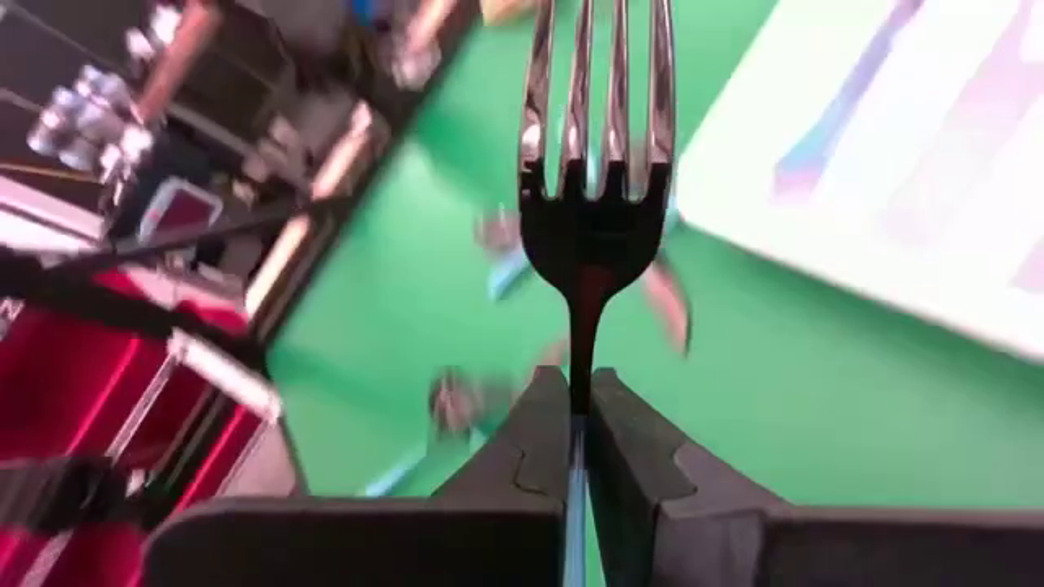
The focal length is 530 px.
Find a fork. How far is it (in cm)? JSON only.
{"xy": [592, 233], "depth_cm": 9.1}
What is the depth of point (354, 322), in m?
0.547
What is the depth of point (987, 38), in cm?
23.8
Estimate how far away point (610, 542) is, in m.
0.080
